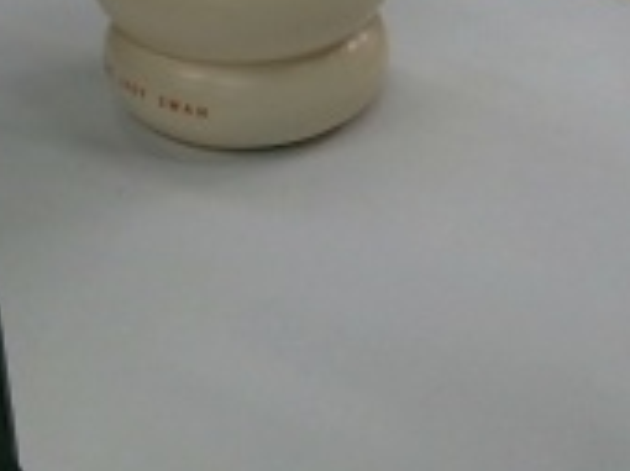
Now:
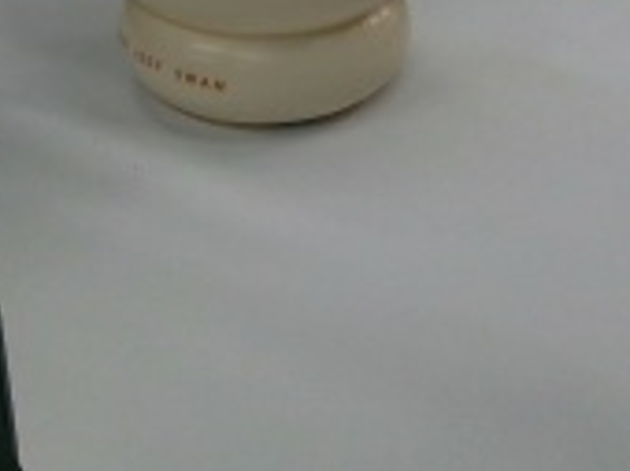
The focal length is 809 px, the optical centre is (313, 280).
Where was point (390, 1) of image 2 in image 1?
[369, 27]
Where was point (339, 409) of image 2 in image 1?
[320, 429]
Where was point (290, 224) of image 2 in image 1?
[274, 247]
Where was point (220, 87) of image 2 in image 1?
[202, 113]
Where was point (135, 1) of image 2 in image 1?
[119, 32]
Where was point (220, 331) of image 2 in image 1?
[204, 354]
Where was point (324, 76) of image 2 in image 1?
[305, 100]
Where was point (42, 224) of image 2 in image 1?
[30, 251]
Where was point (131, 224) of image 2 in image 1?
[117, 249]
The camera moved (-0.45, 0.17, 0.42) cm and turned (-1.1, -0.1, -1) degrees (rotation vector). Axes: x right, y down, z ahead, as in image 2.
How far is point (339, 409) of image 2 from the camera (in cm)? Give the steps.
In image 1: (320, 429)
Lens distortion: small
With the camera's turn undone = (320, 429) rotated by (1.1, 0.1, 1) degrees = (319, 413)
Disparity in x = 319 - 339 = -20 px
Pixels from centre = 319 - 313 = 6 px
Depth = (focal length * move right - pixels from centre * move ahead) / disparity = (809 * (-0.45) - 6 * 0.42) / (-20) = (-364.05 - 2.52) / (-20) = -366.57 / (-20) = 18.3 cm
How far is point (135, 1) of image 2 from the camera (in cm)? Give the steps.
In image 1: (119, 32)
Lens distortion: small
With the camera's turn undone = (119, 32) rotated by (1.1, 0.1, 1) degrees = (124, 12)
Disparity in x = 124 - 135 = -11 px
Pixels from centre = 124 - 313 = -189 px
Depth = (focal length * move right - pixels from centre * move ahead) / disparity = (809 * (-0.45) - (-189) * 0.42) / (-11) = (-364.05 - (-79.38)) / (-11) = -284.67 / (-11) = 25.9 cm
